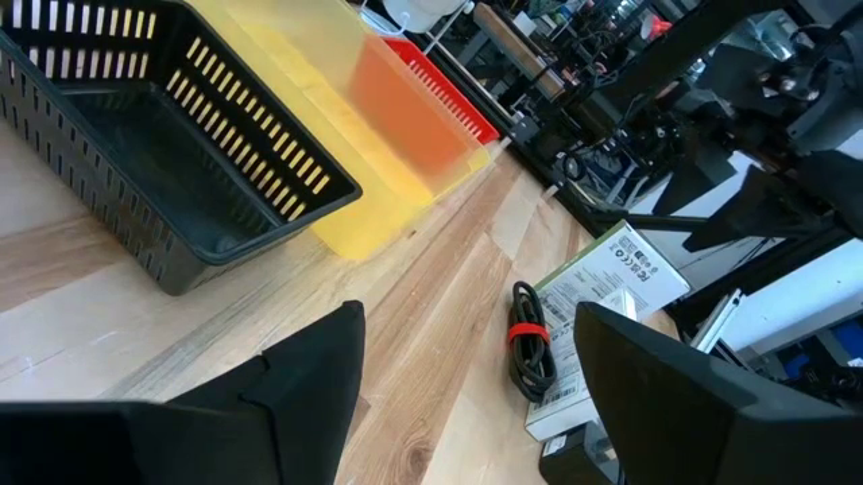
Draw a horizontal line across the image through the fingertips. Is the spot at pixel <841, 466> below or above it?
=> Below.
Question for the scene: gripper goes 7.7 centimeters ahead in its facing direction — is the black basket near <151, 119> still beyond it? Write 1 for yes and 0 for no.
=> 1
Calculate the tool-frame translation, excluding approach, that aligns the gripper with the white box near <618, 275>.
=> 14.7 centimeters to the right, then 9.6 centimeters down.
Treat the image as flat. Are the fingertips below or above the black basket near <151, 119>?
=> Below.
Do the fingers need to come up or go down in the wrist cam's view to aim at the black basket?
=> Up.
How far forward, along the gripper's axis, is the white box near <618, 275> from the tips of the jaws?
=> 25.0 centimeters.
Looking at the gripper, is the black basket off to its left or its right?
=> Left.
